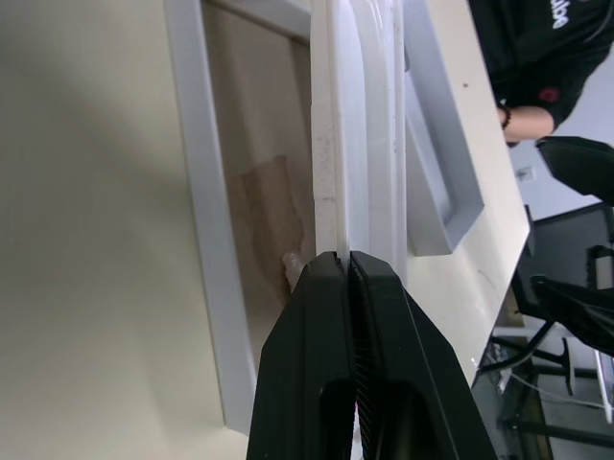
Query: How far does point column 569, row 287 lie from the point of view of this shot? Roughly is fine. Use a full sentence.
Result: The distance between the lens and point column 569, row 287 is 159 mm.
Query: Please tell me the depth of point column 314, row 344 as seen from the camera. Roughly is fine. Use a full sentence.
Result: Measured from the camera, point column 314, row 344 is 63 mm away.
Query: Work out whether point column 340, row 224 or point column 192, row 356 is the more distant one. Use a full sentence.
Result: Out of point column 340, row 224 and point column 192, row 356, the one further from the camera is point column 192, row 356.
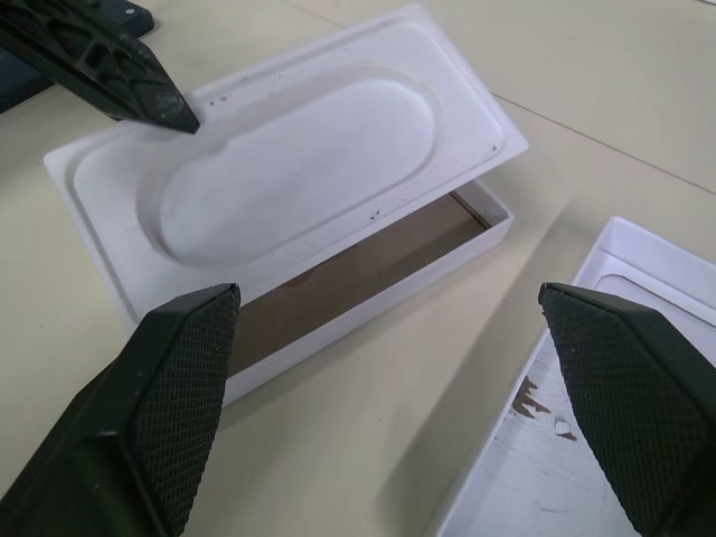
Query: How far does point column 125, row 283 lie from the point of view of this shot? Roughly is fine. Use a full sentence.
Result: The distance between the lens and point column 125, row 283 is 154 mm.
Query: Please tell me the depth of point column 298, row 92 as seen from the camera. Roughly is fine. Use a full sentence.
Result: Measured from the camera, point column 298, row 92 is 185 mm away.
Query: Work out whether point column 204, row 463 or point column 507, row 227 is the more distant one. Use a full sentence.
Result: Out of point column 204, row 463 and point column 507, row 227, the one further from the camera is point column 507, row 227.
